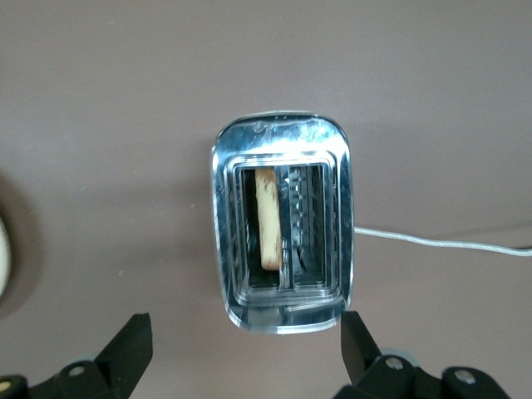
Question: Scanning the photo from top to bottom, do you reach the toaster after the toast?
Answer: Yes

Question: In pixel coordinates where y counts downward from the top row, which of the toast or the toaster has the smaller y value?
Answer: The toast

